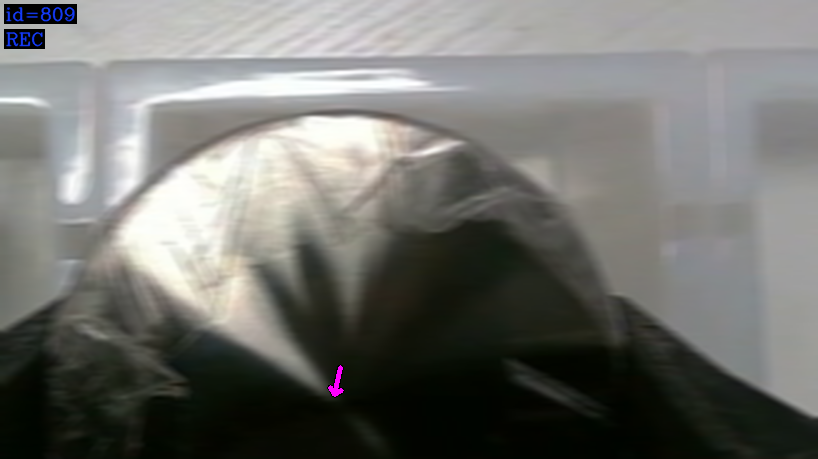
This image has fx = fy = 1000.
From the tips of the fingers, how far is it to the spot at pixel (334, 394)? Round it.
5 centimetres.
